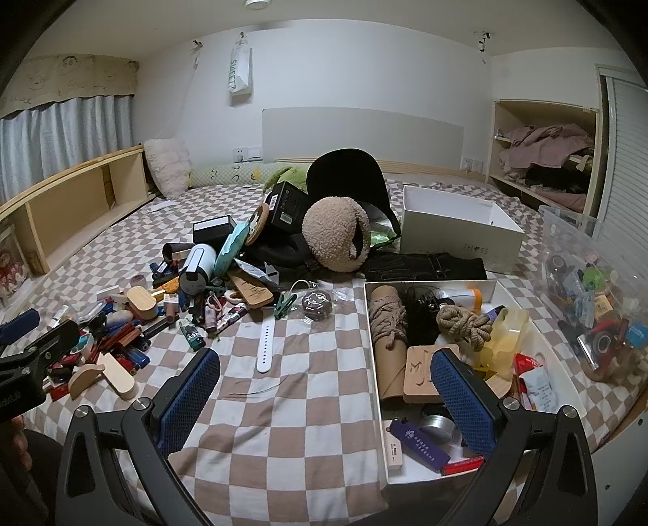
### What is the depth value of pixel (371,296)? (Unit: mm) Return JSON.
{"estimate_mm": 389}

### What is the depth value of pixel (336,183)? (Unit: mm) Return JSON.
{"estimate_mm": 501}

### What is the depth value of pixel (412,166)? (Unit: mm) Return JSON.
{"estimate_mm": 1278}

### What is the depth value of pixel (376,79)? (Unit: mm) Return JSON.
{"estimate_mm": 997}

